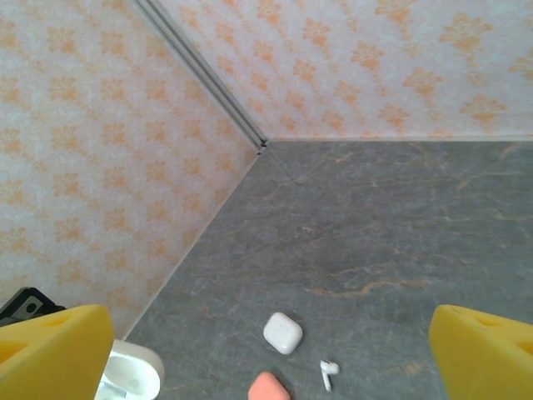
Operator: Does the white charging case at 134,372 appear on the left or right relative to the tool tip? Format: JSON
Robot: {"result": "left"}
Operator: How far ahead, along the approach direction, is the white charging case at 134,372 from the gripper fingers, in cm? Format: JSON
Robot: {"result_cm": 3.0}
